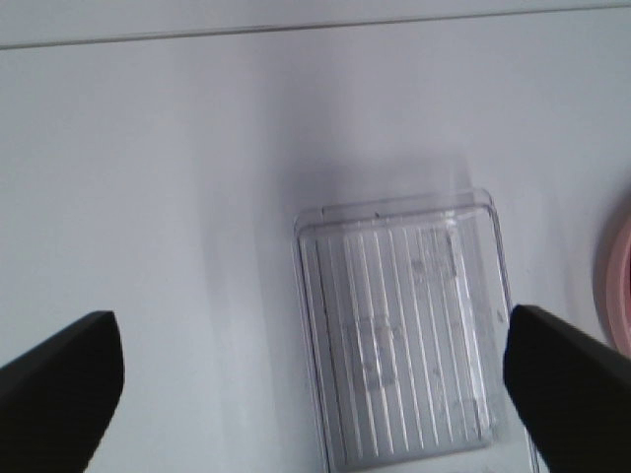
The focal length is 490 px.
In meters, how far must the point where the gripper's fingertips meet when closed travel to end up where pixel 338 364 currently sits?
0.247

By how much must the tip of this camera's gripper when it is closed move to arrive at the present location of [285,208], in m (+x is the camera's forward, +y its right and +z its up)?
(0.241, -0.021, 0.037)

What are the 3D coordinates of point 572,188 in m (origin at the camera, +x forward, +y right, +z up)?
(0.382, 0.201, 0.020)

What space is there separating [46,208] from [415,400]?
29.8 centimetres

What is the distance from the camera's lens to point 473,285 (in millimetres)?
367

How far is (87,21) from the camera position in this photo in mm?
361

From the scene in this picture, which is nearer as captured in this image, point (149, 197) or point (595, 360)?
point (595, 360)

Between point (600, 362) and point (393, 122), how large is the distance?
302mm

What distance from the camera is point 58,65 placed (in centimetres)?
35.7

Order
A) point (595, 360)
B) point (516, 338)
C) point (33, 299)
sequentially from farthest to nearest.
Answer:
point (33, 299), point (516, 338), point (595, 360)

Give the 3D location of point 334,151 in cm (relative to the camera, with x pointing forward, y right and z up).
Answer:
(36.9, 1.6, 4.8)

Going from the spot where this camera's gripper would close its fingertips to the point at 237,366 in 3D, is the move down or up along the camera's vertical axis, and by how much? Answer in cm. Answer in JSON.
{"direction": "down", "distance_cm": 7.6}

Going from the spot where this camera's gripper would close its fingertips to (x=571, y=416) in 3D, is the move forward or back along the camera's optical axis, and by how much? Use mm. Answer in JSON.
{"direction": "back", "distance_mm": 25}

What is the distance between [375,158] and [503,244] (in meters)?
0.118

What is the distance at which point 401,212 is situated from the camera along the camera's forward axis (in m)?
0.369

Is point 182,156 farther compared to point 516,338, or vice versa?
point 182,156

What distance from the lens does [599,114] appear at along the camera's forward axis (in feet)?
1.277

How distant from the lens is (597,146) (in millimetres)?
387

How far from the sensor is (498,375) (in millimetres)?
364

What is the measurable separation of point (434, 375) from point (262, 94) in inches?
9.67

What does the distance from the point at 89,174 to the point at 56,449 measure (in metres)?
0.292

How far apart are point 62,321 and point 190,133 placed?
159mm

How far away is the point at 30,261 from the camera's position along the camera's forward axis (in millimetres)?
343

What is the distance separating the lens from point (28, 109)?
35.2 cm

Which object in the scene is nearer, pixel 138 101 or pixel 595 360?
pixel 595 360

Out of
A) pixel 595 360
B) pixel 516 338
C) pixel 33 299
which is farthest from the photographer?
pixel 33 299

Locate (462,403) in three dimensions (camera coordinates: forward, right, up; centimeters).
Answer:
(36.0, 11.0, -13.8)
